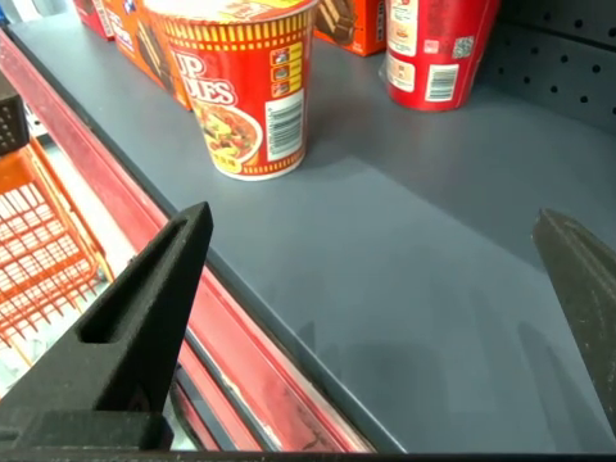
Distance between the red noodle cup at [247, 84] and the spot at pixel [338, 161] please Approx. 0.085 m.
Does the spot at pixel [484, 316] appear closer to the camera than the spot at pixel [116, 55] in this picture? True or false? True.
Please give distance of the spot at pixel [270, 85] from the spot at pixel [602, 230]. Approx. 0.191 m.
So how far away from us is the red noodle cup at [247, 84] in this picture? Approx. 0.203 m.
